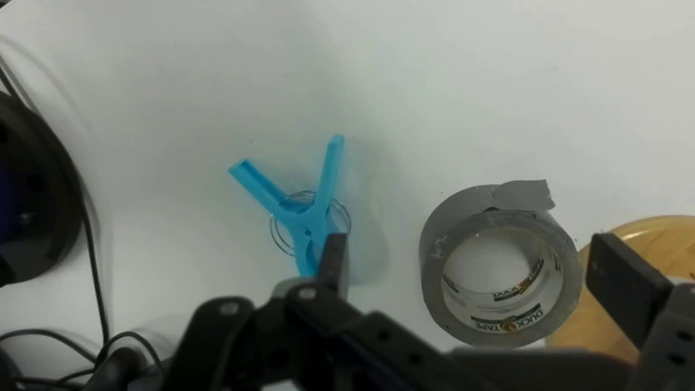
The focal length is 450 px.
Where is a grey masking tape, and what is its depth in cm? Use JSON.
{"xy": [508, 316], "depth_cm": 31.4}
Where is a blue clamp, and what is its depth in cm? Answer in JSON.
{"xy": [303, 216], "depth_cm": 31.1}
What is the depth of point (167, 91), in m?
0.306
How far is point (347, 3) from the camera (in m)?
0.281
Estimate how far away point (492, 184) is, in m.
0.315
